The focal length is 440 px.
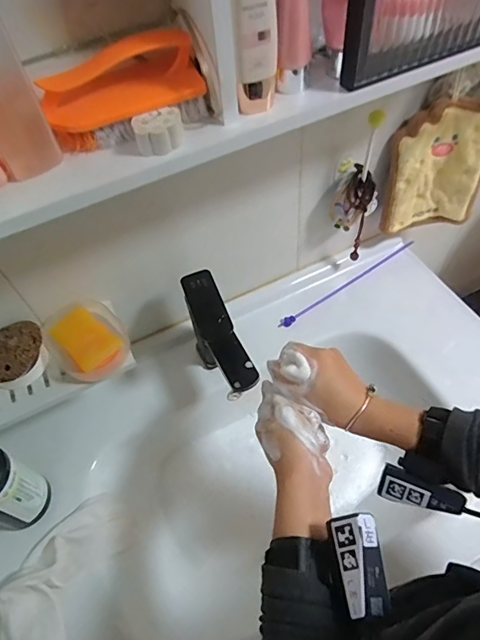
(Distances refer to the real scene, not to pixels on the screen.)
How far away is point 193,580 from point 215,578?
3.0cm

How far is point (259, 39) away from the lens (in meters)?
0.355

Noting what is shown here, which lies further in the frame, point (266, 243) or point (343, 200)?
point (266, 243)

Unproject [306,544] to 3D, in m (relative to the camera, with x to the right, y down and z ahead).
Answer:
(0.052, 0.176, 0.345)

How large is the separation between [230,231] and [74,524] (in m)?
0.478

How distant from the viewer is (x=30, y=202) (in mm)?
369

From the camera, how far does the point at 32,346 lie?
545 mm

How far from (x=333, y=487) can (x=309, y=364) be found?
0.332m

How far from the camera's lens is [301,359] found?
1.437ft

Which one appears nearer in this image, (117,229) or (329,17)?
(329,17)

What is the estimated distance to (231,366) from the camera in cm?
56.7

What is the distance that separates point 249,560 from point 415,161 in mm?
617

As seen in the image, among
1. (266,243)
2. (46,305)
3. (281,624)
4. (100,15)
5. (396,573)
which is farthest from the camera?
(266,243)

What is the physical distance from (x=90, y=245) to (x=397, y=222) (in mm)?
482

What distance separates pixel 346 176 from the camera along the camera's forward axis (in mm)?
642

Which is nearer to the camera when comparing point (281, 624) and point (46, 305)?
point (281, 624)

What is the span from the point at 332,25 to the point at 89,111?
0.230m

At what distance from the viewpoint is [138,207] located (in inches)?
25.23

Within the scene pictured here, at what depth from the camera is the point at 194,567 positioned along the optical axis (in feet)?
1.968

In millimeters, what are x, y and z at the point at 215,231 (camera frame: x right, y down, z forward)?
(-39, -141, 699)

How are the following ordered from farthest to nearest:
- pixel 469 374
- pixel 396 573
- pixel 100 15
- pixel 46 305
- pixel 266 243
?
pixel 266 243
pixel 469 374
pixel 46 305
pixel 396 573
pixel 100 15

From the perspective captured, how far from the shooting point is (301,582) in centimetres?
32.5

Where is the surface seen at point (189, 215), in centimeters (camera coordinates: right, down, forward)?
(-7.8, -16.0, 67.6)
